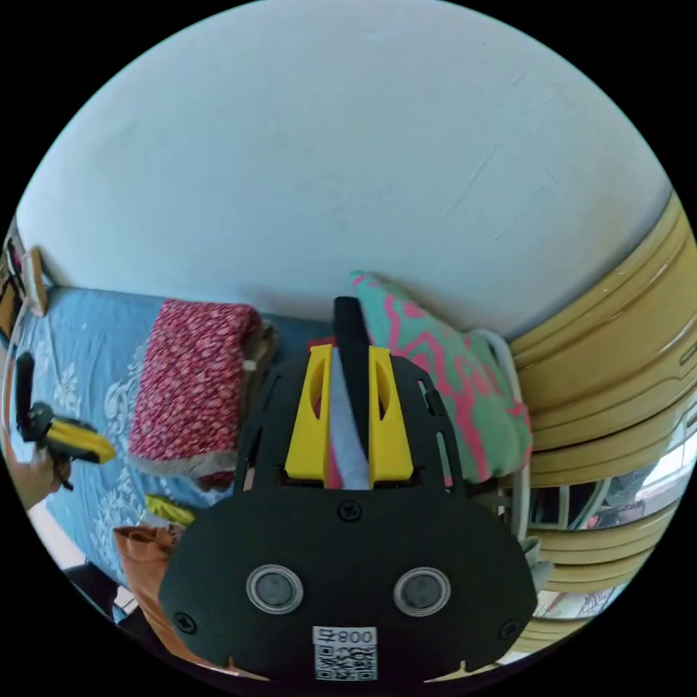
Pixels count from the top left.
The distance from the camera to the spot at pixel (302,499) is 1.8 inches.
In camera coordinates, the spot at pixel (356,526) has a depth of 1.6 inches.
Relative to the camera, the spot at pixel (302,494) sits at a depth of 1.9 inches.
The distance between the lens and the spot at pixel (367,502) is 1.9 inches.
